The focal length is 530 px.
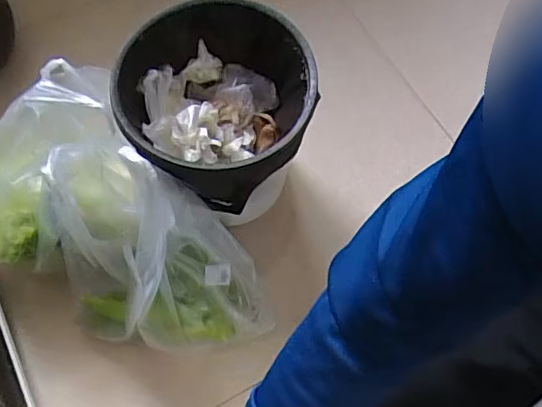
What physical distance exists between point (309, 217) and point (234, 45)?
325 millimetres

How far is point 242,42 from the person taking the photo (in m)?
0.783

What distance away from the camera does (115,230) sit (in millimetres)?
766

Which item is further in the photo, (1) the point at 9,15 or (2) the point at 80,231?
(1) the point at 9,15

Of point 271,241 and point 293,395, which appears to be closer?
point 293,395

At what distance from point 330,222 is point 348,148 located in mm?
138

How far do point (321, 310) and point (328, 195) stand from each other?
0.542 m

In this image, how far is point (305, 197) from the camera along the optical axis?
91.9 centimetres

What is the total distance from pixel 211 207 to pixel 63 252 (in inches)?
9.67

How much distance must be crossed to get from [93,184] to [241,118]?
228 mm

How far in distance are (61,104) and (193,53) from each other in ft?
0.757

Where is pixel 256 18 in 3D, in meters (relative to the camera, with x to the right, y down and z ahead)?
(-0.020, -0.260, 0.734)

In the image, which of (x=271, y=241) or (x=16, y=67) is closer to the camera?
(x=271, y=241)

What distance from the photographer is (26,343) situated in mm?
820

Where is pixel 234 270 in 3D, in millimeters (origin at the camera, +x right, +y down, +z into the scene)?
(-53, 98, 776)

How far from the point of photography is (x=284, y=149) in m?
0.653

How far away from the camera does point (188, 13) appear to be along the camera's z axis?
71.7cm

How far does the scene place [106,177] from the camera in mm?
688

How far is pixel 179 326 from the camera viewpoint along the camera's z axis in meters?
0.798

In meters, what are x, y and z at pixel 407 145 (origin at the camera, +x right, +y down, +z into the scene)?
(0.236, -0.101, 0.928)

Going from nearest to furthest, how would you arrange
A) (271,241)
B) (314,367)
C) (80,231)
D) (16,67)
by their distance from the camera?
1. (314,367)
2. (80,231)
3. (271,241)
4. (16,67)

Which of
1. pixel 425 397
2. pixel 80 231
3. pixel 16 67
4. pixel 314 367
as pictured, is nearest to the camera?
pixel 314 367

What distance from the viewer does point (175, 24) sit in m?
0.734
